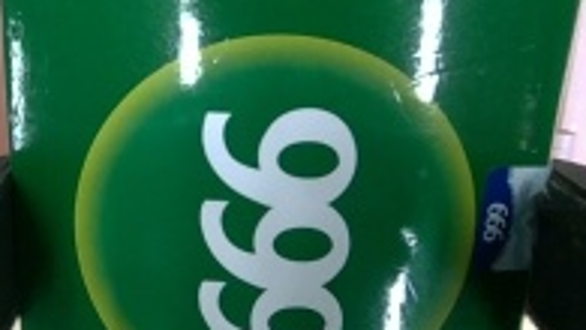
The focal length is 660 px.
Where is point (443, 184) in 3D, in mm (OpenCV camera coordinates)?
(19, 2, 86)

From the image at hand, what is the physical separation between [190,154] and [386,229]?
0.027 m

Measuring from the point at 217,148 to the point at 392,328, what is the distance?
0.034m

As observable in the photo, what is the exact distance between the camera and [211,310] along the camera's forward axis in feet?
0.284

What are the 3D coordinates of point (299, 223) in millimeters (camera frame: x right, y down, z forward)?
(0, 7, 84)

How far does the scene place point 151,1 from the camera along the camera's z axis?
7.6 centimetres

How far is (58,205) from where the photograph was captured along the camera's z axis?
84 millimetres

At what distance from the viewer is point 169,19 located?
77mm

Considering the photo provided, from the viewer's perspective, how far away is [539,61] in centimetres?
8.5

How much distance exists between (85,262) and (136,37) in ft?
0.102

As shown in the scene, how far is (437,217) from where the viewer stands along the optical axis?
0.087 metres

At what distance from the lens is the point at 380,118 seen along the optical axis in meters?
0.082

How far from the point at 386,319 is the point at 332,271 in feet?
0.034

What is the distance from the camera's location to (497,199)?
8.9cm
